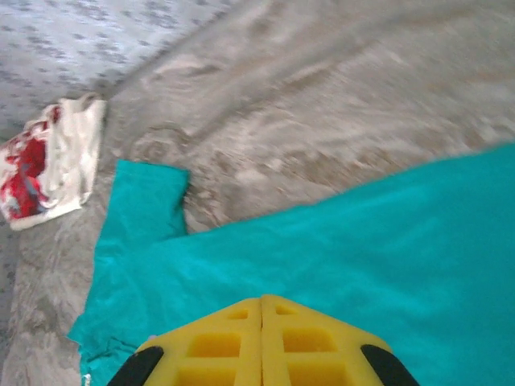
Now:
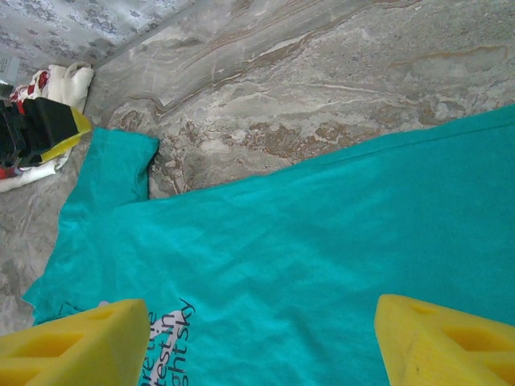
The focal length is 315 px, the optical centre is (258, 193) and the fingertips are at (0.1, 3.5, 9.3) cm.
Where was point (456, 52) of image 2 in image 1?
[496, 73]
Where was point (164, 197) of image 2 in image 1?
[204, 230]
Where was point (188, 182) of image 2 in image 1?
[227, 212]
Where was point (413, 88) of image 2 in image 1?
[455, 112]
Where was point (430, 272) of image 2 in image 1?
[496, 296]
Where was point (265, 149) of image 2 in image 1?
[305, 177]
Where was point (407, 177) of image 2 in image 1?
[462, 202]
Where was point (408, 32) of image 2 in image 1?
[443, 55]
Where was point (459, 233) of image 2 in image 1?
out of view
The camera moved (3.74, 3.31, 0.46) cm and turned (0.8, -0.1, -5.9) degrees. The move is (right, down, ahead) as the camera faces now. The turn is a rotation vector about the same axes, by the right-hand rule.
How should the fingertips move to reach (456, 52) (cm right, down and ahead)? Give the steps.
Match in image 1: (496, 73)
Lens distortion: small
With the camera's turn undone = (496, 73) rotated by (-0.8, 0.1, 5.9) degrees = (507, 103)
Parallax in x = 507 − 456 = 51 px
Pixels from centre = 507 − 258 = 249 px
Depth = (focal length × move right − pixels from centre × move ahead) ÷ parallax = (315 × 3.74 − 249 × 0.46) ÷ 51 = (1178.1 − 114.54) ÷ 51 = 1063.56 ÷ 51 = 20.9 cm
Right of the camera ≈ 13.3 cm
Down from the camera ≈ -9.4 cm
Offset = (right, down, depth) − fingertips = (13.3, -9.4, 20.9) − (0.1, 3.5, 9.3) = (13.2, -12.9, 11.6) cm
Would the fingertips close on that exact spot? no
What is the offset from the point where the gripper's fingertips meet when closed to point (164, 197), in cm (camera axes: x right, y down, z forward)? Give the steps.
Match in image 1: (204, 230)
Lens distortion: small
With the camera's turn undone = (204, 230) rotated by (-0.8, 0.1, 5.9) degrees = (201, 229)
Parallax in x = 201 − 164 = 37 px
Pixels from centre = 201 − 258 = -57 px
Depth = (focal length × move right − pixels from centre × move ahead) ÷ parallax = (315 × 3.74 − (-57) × 0.46) ÷ 37 = (1178.1 − (-26.22)) ÷ 37 = 1204.32 ÷ 37 = 32.5 cm
Right of the camera = (x − centre x) × depth ÷ focal length = (164 − 258) × 32.5 ÷ 315 = -9.7 cm
Down from the camera = (y − centre y) × depth ÷ focal length = (197 − 193) × 32.5 ÷ 315 = 0.4 cm
Offset = (right, down, depth) − fingertips = (-9.7, 0.4, 32.5) − (0.1, 3.5, 9.3) = (-9.8, -3.1, 23.2) cm
Would the fingertips close on that exact spot? no
